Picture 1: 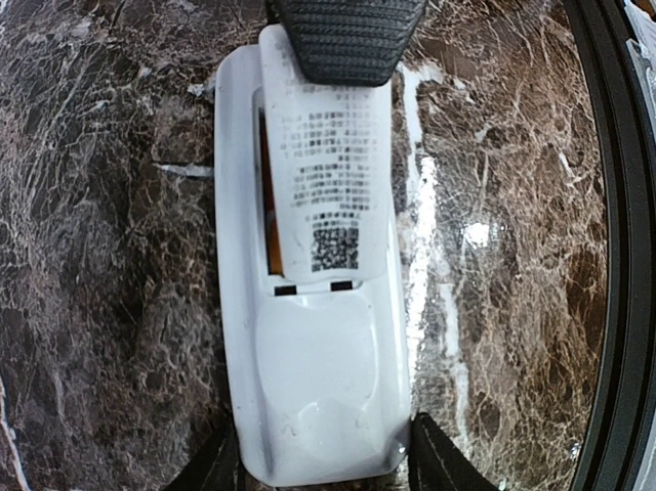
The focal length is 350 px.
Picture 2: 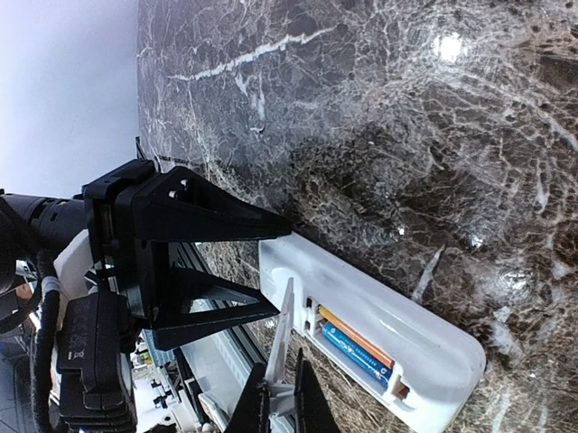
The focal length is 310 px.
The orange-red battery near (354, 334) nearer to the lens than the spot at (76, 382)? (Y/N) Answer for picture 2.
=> N
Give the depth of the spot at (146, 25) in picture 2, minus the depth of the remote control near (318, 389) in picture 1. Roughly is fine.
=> 31 cm
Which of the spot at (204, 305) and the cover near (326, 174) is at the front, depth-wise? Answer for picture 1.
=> the cover near (326, 174)
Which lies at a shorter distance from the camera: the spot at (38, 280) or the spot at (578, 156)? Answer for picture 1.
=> the spot at (38, 280)
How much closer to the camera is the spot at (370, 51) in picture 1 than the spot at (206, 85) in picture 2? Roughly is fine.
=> 18 cm
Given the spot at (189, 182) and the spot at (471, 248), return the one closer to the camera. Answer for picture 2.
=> the spot at (471, 248)
